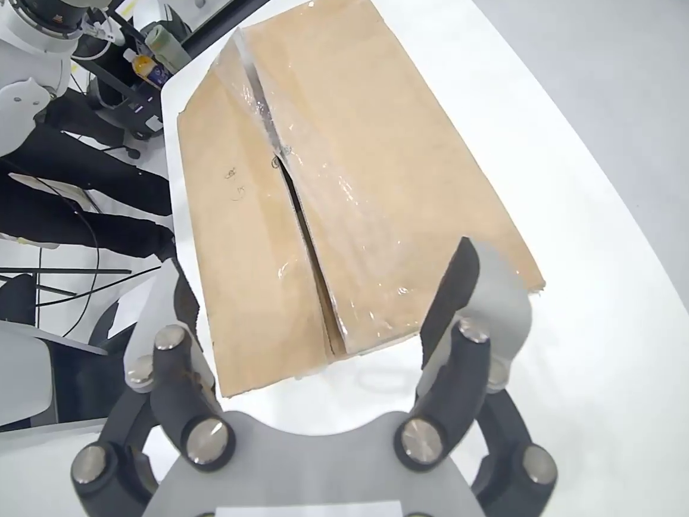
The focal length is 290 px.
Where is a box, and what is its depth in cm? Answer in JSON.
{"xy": [335, 189], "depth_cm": 19.9}
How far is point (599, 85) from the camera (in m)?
0.831
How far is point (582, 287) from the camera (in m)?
0.266
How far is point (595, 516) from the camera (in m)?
0.220
